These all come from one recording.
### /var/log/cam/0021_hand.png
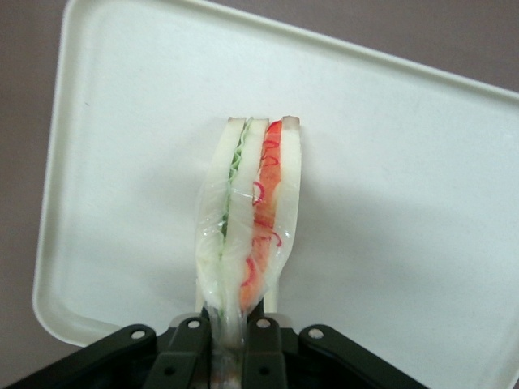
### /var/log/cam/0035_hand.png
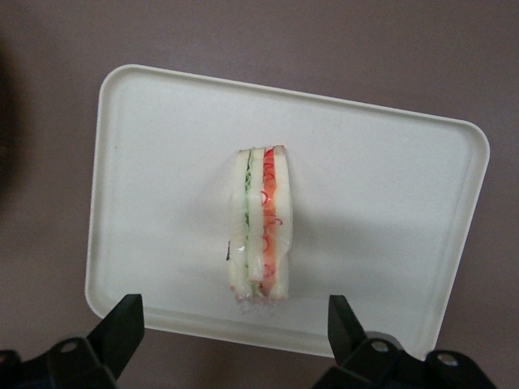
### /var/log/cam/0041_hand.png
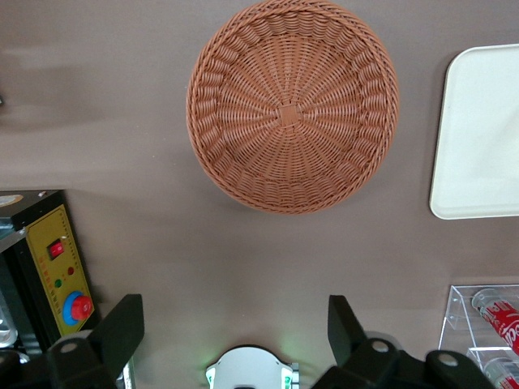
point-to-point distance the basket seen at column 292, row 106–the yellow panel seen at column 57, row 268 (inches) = 18.4
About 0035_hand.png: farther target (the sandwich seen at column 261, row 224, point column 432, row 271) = point column 432, row 271
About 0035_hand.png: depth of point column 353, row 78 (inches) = 11.7
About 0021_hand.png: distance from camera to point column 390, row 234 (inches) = 9.1
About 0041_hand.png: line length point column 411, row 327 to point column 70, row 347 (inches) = 26.6
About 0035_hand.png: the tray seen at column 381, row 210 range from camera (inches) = 12.5
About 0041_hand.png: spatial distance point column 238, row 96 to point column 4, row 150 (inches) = 16.1
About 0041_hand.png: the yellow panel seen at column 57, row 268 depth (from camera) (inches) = 20.5
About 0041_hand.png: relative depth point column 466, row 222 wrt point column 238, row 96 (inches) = 2.9
